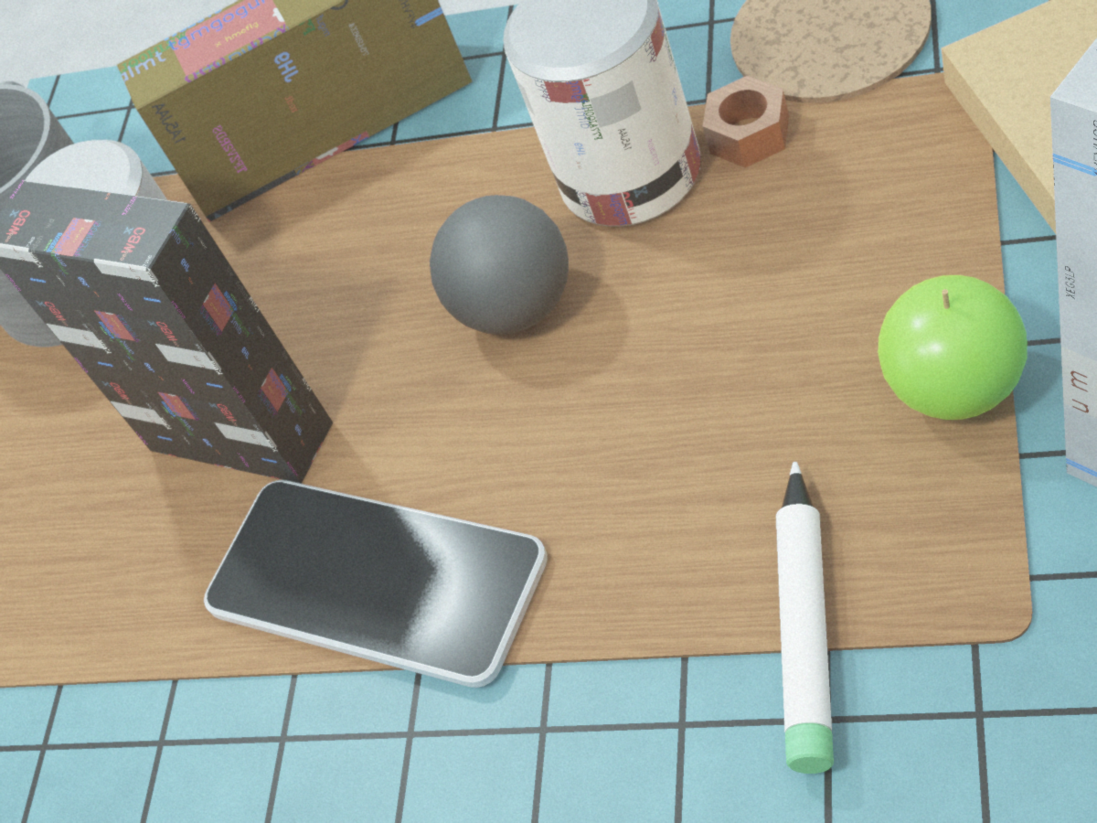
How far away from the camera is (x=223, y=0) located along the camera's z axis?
7.365 feet

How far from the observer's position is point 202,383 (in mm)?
754

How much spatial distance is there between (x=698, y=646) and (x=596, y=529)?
7.7 centimetres

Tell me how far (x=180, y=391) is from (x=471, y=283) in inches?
5.58

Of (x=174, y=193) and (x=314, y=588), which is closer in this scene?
(x=314, y=588)

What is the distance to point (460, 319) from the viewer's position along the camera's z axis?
2.631 ft

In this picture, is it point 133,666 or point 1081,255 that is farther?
point 133,666

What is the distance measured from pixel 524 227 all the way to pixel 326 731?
9.64 inches

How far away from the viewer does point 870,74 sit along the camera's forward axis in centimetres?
85.7

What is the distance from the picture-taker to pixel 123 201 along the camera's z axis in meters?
0.709

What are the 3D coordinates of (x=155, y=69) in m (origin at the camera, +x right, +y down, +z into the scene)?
(-0.204, -0.177, 0.876)

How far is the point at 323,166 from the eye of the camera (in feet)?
3.063

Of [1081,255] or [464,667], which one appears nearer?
[1081,255]

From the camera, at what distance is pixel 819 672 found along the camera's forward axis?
0.665 meters

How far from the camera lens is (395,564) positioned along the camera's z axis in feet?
2.487

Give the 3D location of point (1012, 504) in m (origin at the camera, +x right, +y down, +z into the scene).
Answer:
(0.193, 0.039, 0.702)

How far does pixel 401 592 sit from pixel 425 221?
0.746 ft
